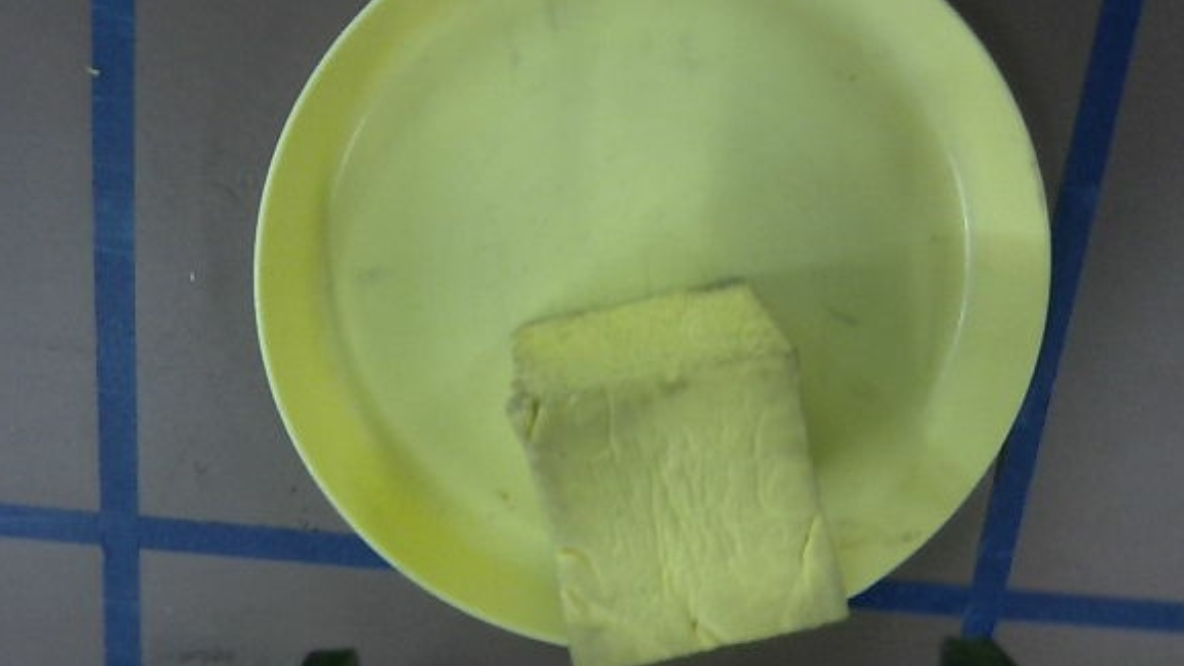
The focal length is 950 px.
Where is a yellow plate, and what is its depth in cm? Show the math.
Position in the image: (633, 91)
Opposite edges: (259, 317), (1039, 188)
Size in pixels = sqrt((1039 - 259)^2 + (317 - 188)^2) = 791 px
Real size: about 18.3 cm
Depth = focal length * real size / size in pixels = 950 * 18.3 / 791 = 22.0 cm
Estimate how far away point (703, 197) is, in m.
0.231
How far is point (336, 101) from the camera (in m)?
0.215
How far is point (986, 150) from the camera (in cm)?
22.0
